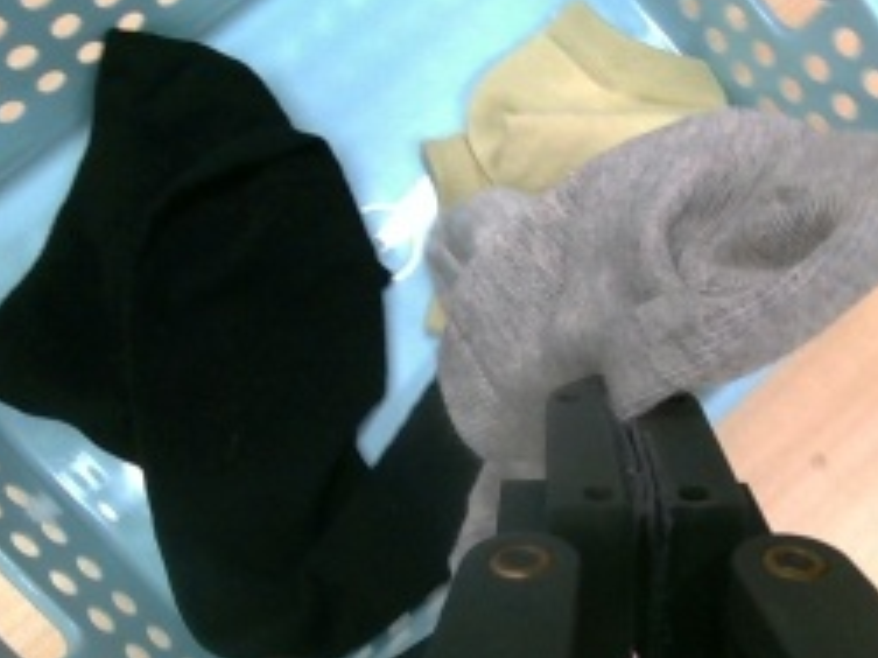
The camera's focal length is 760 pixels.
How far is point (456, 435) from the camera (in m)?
0.252
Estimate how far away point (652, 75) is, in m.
0.271
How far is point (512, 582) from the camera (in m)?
0.068
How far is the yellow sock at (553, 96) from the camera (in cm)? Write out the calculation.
Real size: about 9.0 cm
Edge pixels: (427, 155), (656, 49)
Size in pixels = sqrt((656 - 427)^2 + (155 - 49)^2) = 252 px
Distance from the camera = focal length * real size / size in pixels = 760 * 9.0 / 252 = 27.1 cm
